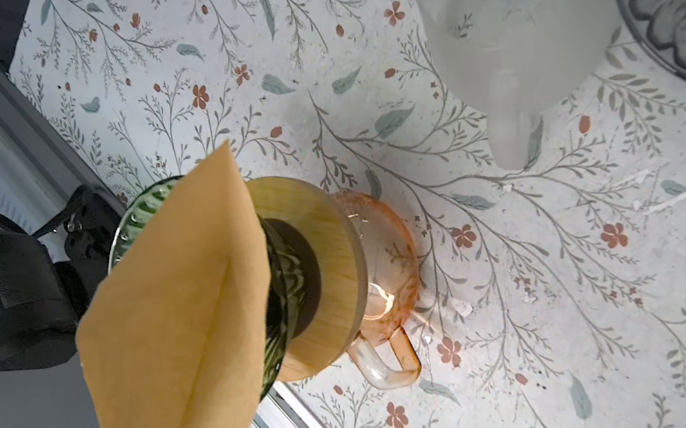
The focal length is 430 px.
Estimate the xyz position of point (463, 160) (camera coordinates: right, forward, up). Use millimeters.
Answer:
(79, 274, 32)

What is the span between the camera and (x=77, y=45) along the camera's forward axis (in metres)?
0.461

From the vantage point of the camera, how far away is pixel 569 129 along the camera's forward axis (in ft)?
0.793

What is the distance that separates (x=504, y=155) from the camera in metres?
0.205

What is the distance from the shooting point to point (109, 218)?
43.8cm

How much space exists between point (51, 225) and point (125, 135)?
0.113m

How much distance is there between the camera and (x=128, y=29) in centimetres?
42.6

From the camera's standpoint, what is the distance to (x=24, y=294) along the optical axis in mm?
309

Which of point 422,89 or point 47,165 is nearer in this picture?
point 422,89

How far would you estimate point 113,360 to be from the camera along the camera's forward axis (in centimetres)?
13.9

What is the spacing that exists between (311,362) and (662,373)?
0.196m

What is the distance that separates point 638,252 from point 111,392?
0.254m

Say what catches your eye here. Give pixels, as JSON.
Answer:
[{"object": "filter", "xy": [176, 337]}]

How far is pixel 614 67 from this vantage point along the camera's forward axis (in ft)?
0.754

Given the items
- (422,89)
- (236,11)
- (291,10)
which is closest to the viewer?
(422,89)

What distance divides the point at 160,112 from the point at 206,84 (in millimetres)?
57

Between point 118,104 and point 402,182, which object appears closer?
point 402,182

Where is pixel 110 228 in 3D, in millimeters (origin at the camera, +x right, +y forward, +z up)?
(-213, 437, -15)
